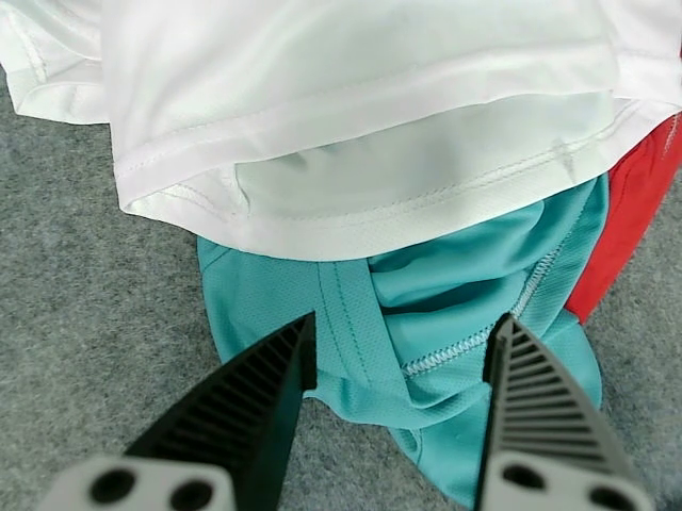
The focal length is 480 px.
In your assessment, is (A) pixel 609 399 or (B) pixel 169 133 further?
(A) pixel 609 399

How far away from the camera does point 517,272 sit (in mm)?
185

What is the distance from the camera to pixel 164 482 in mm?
72

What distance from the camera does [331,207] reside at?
162 millimetres

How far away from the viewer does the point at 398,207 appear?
0.163 metres

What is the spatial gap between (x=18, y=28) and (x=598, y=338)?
274 mm

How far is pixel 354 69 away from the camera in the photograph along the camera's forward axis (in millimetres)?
160

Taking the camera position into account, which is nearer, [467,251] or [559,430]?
[559,430]

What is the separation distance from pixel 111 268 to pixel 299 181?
0.286ft

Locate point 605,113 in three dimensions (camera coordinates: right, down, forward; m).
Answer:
(0.104, -0.052, 0.186)

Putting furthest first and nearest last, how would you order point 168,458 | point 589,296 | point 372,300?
point 589,296
point 372,300
point 168,458

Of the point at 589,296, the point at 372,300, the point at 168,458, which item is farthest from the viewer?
the point at 589,296

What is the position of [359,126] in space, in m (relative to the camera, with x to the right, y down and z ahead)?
(0.009, -0.041, 0.161)

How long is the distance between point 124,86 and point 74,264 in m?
0.071

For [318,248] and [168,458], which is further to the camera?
[318,248]

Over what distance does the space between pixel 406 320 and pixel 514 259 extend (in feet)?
0.159

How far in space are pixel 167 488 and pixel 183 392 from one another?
127 mm

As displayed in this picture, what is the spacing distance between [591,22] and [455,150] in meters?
0.071

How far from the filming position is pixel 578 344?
7.73 inches

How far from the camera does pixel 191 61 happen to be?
0.530 ft

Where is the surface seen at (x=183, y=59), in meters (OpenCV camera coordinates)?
(-0.050, -0.064, 0.162)

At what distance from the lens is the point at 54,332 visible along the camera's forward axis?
0.608 ft

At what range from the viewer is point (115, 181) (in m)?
0.194
